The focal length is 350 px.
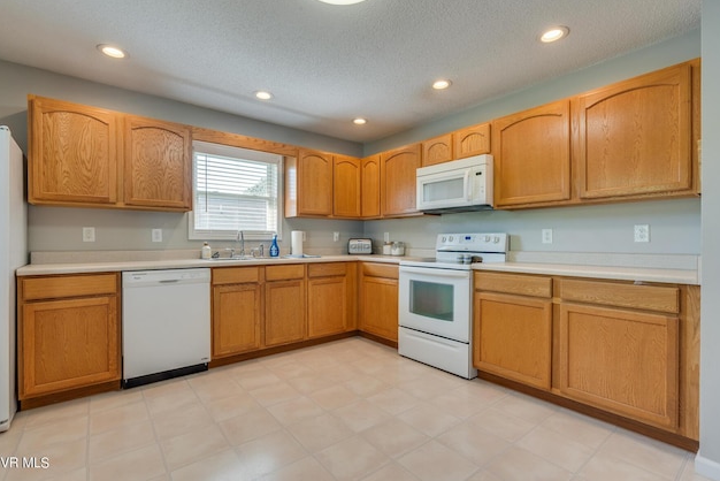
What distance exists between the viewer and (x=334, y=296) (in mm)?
3677

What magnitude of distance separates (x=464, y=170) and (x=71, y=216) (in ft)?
10.6

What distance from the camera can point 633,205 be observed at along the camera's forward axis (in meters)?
2.37

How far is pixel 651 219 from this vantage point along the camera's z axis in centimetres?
230

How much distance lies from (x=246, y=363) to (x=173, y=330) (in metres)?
0.71

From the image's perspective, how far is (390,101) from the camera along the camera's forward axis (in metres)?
3.28

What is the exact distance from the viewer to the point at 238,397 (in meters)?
2.38

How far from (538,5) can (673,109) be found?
100 cm

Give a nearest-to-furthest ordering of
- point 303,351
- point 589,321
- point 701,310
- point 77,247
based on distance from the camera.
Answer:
point 701,310 < point 589,321 < point 77,247 < point 303,351

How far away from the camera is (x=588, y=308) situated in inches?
82.9

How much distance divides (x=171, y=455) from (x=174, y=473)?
167 millimetres

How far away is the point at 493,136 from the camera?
2.91m

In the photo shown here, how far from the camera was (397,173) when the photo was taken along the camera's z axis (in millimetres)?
3816

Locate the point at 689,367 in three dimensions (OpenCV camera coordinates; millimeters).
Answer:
(1654, 638, 1752)

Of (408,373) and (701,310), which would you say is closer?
(701,310)

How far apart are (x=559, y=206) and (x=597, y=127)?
627 millimetres

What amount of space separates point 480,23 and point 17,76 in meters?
3.29

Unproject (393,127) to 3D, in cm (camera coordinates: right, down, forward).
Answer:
(39, -132, 403)

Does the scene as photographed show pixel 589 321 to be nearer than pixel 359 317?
Yes

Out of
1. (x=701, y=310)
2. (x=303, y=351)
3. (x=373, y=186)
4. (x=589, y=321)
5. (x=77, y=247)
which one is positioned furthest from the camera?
(x=373, y=186)

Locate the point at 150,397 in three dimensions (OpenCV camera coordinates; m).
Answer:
(-1.45, 1.08, 2.38)

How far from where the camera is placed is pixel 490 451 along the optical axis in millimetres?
1786

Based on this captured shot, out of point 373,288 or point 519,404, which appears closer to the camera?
point 519,404
